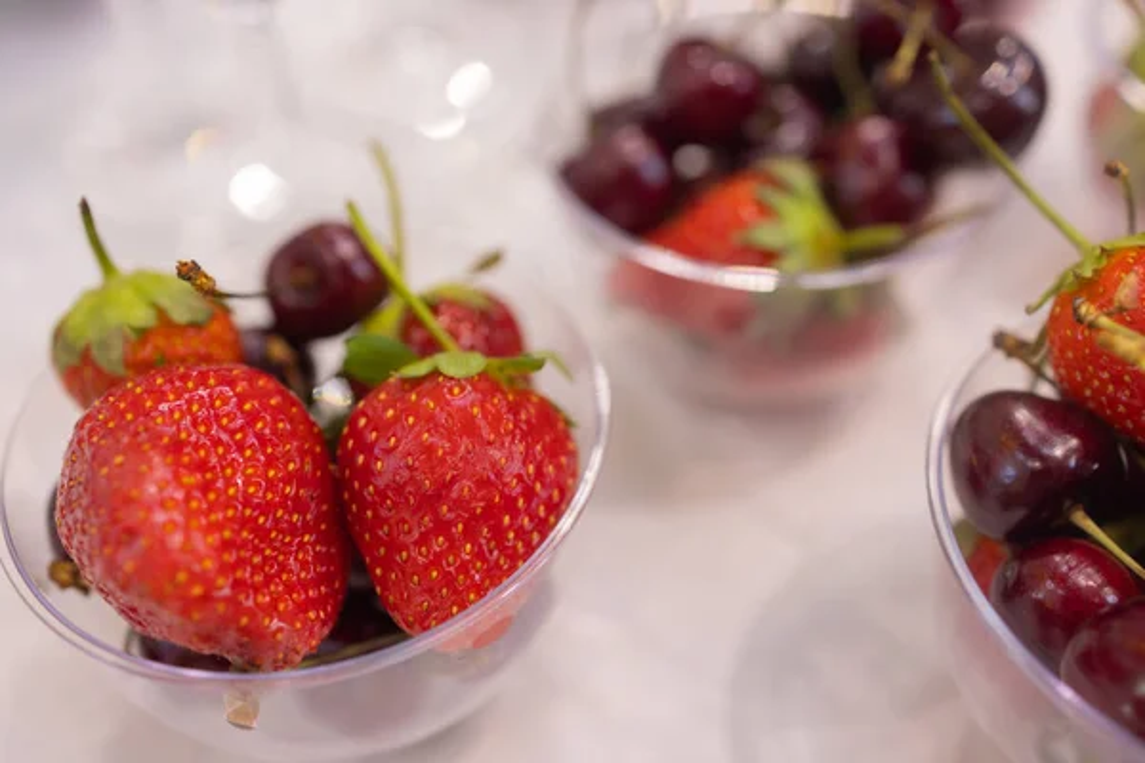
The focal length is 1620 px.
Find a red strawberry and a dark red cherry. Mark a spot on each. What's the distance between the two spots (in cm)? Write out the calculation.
Red strawberry: pixel (449, 468), depth: about 23.1 cm
Dark red cherry: pixel (1031, 464), depth: about 22.7 cm
Difference across the image: about 8.2 cm
Depth difference = 23.1 - 22.7 = 0.4 cm
Distance = sqrt(difference across the image^2 + depth difference^2) = sqrt(8.2^2 + 0.4^2) = 8.2 cm
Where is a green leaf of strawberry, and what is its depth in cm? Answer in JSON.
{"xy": [374, 357], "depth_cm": 24.5}
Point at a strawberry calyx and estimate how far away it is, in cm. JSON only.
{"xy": [403, 357], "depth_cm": 24.6}
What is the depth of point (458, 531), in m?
0.23
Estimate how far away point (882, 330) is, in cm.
30.7
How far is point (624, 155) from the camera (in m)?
0.31
